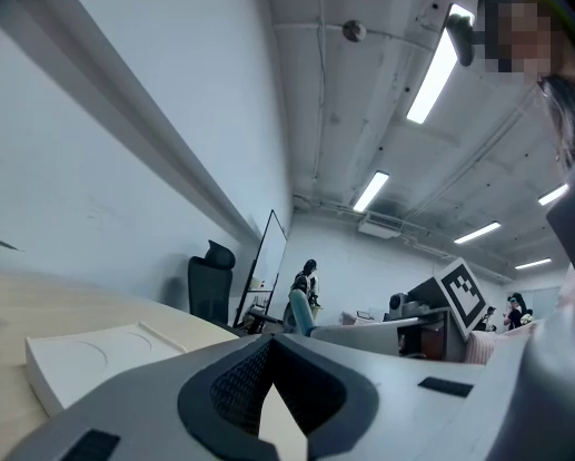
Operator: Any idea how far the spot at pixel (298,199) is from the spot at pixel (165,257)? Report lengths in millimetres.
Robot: 3619
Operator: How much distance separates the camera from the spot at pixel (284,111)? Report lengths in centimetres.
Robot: 204.9
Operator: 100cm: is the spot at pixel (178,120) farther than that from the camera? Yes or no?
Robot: No.
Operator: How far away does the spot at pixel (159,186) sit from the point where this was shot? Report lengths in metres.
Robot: 0.749
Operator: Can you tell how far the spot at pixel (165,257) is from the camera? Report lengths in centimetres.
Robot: 88.2
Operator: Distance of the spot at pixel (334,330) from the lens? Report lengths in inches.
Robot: 5.0
